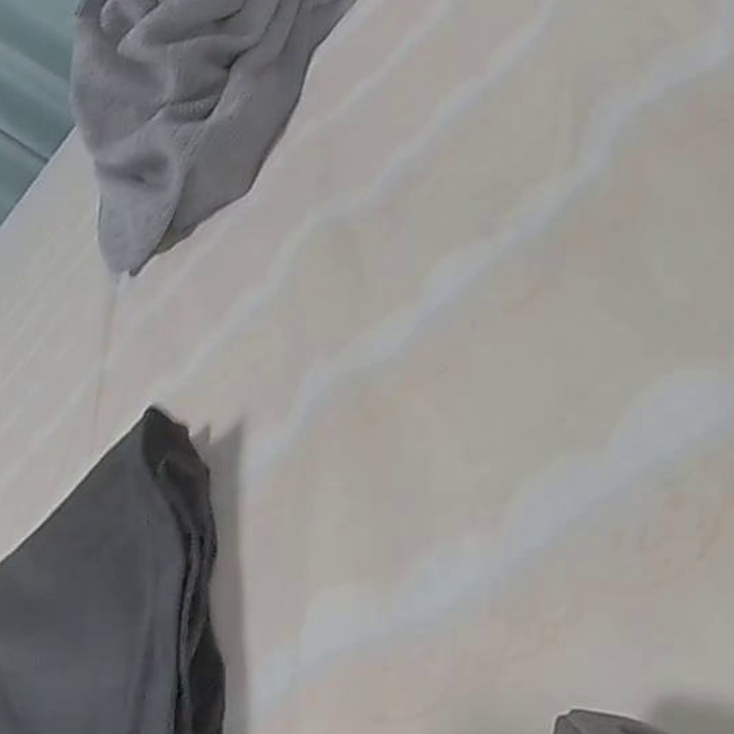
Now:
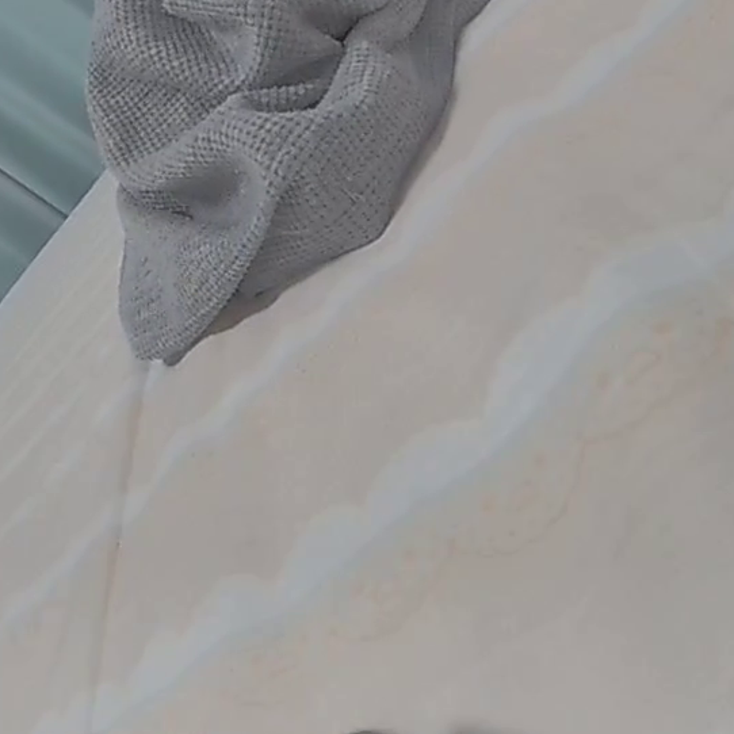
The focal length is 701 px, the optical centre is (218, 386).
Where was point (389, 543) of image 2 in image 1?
[223, 342]
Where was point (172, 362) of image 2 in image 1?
[133, 273]
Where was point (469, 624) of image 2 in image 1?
[245, 364]
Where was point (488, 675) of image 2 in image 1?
[248, 380]
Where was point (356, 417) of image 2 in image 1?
[220, 290]
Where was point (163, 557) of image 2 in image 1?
[126, 379]
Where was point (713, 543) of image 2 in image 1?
[319, 315]
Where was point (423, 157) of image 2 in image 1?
[274, 143]
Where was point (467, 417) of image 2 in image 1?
[260, 283]
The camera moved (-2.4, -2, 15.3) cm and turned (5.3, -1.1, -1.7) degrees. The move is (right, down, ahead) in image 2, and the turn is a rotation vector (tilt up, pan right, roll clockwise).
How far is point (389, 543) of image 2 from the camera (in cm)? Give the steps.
Match in image 1: (223, 342)
Lens distortion: small
Corrected for the turn = (223, 342) rotated by (-5.3, 1.1, 1.7) degrees = (237, 407)
Shift in x = 237 - 389 = -152 px
Pixels from centre = 237 - 218 = 19 px
Depth = (focal length · move right - pixels from centre · move ahead) / shift = (701 · (-2.4) - 19 · 15.3) / (-152) = (-1682.4 - 290.7) / (-152) = -1973.1 / (-152) = 13.0 cm
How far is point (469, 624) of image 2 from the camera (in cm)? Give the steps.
Match in image 1: (245, 364)
Lens distortion: too large to triangulate
Estimated depth ≈ 10.1 cm
